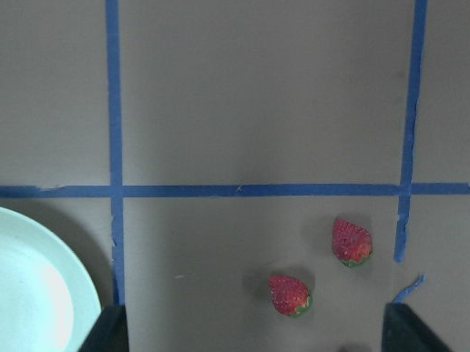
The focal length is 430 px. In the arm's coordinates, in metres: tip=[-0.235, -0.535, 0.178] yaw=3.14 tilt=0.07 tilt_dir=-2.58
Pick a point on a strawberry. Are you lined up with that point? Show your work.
Strawberry: at (352, 239)
Spot straight below the gripper: (228, 220)
Offset right in the image: about 0.096 m
Offset up in the image: about -0.014 m
Image right, in the arm's axes = (cos(yaw), sin(yaw)) = (cos(3.14), sin(3.14)) = (-1.000, 0.002)
Image up, in the arm's axes = (-sin(yaw), cos(yaw)) = (-0.002, -1.000)
Move = offset right * image right + offset up * image up = 0.096 * (-1.000, 0.002) + (-0.014) * (-0.002, -1.000) = (-0.096, 0.014) m
Goal = tip + move = (-0.235, -0.535) + (-0.096, 0.014) = (-0.331, -0.521) m
Length of the move = sqrt((-0.096)^2 + 0.014^2) = 0.097 m
Lined up (within 0.02 m)? 0.097 >= 0.02, so no
